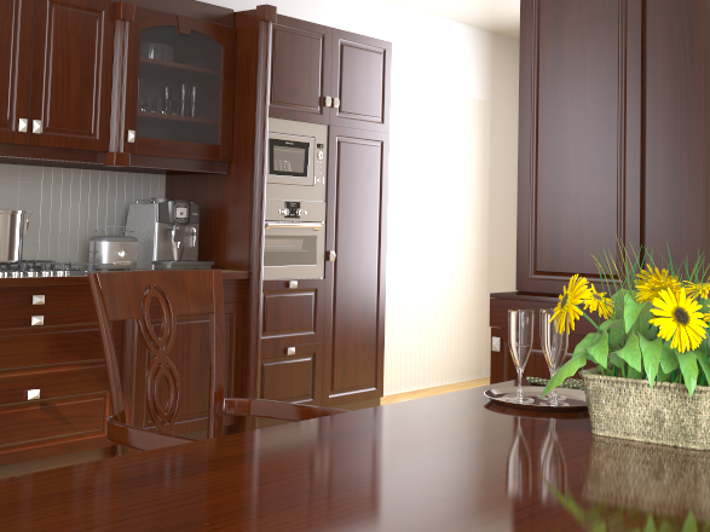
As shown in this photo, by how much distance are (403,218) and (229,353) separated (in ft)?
7.33

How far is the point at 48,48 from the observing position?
4.17 metres

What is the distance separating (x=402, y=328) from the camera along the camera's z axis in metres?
6.85

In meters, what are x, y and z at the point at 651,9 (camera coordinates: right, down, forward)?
(1.06, -0.92, 3.74)

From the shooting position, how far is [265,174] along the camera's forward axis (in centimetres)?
488

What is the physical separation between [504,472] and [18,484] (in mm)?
540

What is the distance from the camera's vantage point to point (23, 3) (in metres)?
4.06

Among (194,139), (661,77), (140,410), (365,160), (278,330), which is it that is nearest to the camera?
(661,77)

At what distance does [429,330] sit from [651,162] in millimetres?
3465

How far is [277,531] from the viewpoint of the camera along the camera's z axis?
40.1 inches

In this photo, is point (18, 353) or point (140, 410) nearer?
point (18, 353)

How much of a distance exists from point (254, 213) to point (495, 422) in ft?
11.1

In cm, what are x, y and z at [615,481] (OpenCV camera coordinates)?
(29, 24, 124)

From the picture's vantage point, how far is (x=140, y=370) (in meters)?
4.47

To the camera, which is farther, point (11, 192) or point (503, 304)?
point (11, 192)

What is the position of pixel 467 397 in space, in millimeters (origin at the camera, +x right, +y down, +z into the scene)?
(188, 217, 1819)

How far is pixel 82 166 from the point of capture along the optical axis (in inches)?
180

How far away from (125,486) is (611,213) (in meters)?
2.94

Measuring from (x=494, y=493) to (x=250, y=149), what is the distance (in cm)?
385

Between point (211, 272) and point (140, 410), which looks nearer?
point (211, 272)

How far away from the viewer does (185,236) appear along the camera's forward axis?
16.1 ft

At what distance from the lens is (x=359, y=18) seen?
6377 millimetres

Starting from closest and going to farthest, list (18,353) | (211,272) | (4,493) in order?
(4,493) < (211,272) < (18,353)
